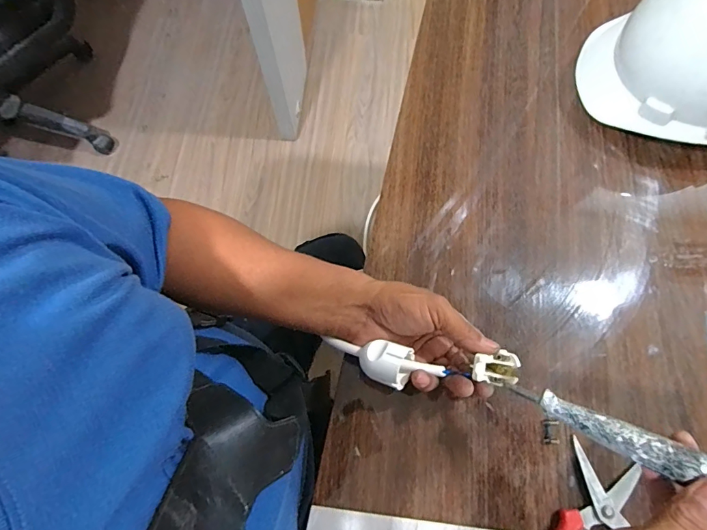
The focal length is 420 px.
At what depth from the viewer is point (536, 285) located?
17.63 inches

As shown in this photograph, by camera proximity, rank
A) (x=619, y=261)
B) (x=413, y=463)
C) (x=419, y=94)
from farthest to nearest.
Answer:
1. (x=419, y=94)
2. (x=619, y=261)
3. (x=413, y=463)

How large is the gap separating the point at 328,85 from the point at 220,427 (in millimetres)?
1415

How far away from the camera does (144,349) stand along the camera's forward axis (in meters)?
0.251

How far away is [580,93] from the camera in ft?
1.712

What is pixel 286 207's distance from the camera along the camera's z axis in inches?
52.53

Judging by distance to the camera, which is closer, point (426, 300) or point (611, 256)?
point (426, 300)

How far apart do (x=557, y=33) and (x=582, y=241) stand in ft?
0.996

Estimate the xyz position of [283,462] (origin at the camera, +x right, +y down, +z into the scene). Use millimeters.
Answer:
(-50, 144, 310)

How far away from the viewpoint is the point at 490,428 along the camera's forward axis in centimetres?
40.2

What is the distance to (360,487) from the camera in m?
0.386

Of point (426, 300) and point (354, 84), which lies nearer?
point (426, 300)

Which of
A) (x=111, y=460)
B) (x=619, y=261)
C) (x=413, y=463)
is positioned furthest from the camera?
(x=619, y=261)

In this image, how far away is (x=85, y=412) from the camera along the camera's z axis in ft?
0.661

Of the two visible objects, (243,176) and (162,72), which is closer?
(243,176)

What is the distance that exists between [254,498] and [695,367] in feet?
1.427

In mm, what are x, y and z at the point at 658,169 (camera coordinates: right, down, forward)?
(365, -115, 495)

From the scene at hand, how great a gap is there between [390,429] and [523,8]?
1.892ft

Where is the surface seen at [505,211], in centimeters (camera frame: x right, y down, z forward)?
(17.3, -6.1, 47.7)

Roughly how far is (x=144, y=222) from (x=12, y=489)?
24.2 centimetres

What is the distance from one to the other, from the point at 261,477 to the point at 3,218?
21.7 centimetres

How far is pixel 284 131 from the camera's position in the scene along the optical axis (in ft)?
4.631

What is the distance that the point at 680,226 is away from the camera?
1.538ft
